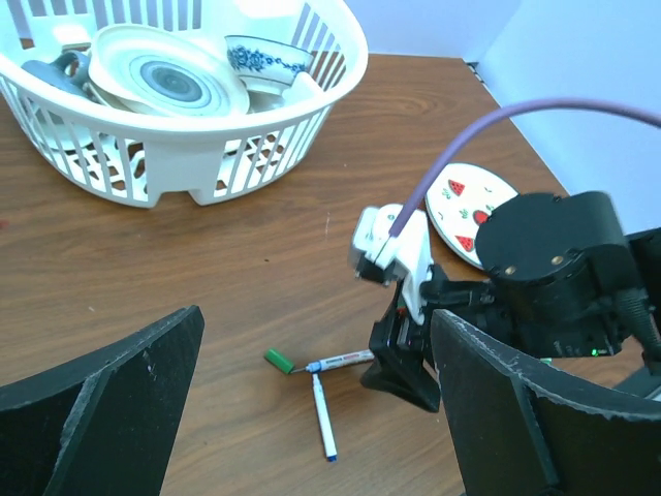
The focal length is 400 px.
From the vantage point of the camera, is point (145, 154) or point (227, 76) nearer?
point (145, 154)

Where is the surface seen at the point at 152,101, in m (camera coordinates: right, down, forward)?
(-0.212, -0.172, 0.459)

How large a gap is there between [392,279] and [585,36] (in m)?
0.777

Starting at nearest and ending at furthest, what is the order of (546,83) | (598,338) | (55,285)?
(598,338)
(55,285)
(546,83)

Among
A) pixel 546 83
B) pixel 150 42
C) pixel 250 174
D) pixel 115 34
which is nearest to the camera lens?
pixel 250 174

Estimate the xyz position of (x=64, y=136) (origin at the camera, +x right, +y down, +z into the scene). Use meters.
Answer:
(-0.279, -0.117, 0.407)

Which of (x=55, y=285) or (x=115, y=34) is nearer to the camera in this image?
(x=55, y=285)

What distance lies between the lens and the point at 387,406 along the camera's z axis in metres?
0.429

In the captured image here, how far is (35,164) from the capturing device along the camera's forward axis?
434 millimetres

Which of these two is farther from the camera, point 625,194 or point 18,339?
point 625,194

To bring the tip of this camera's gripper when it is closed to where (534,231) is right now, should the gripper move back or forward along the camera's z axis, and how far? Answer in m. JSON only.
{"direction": "forward", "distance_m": 0.069}

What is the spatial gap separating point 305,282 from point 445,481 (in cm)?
25.6

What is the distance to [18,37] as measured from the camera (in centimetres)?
46.0

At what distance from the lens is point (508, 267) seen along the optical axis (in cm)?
21.4

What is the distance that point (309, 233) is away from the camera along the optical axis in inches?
20.21

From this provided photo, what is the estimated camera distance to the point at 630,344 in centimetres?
61.3

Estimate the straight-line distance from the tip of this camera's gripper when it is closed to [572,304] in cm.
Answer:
15.7

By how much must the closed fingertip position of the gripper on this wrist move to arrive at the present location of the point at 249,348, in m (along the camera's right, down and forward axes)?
(-0.081, 0.075, 0.263)

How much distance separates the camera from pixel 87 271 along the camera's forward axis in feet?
1.296

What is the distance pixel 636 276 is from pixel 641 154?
2.164 ft

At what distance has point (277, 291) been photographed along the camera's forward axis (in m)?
0.454

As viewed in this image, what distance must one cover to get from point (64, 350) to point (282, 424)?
20.7cm

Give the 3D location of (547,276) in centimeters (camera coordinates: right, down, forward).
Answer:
(10.7, 1.3, 20.3)

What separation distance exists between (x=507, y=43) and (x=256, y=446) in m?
0.951

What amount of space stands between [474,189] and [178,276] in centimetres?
47.8

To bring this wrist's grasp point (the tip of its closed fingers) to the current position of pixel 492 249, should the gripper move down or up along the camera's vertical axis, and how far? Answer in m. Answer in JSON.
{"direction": "up", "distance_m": 0.025}

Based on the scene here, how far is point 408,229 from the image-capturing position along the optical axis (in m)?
0.263
